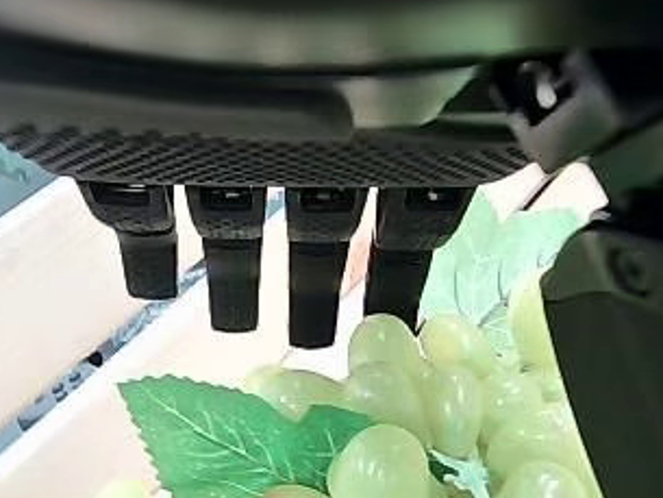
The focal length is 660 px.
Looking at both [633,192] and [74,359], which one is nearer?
[633,192]

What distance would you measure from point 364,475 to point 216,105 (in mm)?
76

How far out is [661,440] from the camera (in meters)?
0.064

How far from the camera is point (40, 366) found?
24.7 centimetres

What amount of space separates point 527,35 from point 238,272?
0.090 metres

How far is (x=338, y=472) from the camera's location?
11.7cm

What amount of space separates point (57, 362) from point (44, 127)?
8.36 inches

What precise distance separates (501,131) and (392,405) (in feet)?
0.244

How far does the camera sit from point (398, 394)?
0.138 m

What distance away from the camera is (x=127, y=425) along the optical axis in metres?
0.261

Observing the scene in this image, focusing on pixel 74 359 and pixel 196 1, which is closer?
pixel 196 1

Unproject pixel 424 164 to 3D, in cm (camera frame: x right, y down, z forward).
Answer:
(1.1, -1.0, 8.7)

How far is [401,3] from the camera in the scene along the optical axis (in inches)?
2.04

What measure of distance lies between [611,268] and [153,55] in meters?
0.043

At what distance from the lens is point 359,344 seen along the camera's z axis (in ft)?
0.498

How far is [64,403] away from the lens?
25.2 centimetres

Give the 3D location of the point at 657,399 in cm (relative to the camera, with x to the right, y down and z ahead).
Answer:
(3.0, 1.4, 6.3)

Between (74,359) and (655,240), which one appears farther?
(74,359)

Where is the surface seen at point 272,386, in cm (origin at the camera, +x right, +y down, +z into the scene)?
(-1.3, 3.1, 14.6)

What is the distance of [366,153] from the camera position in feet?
0.277

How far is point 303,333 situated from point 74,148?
0.086 metres
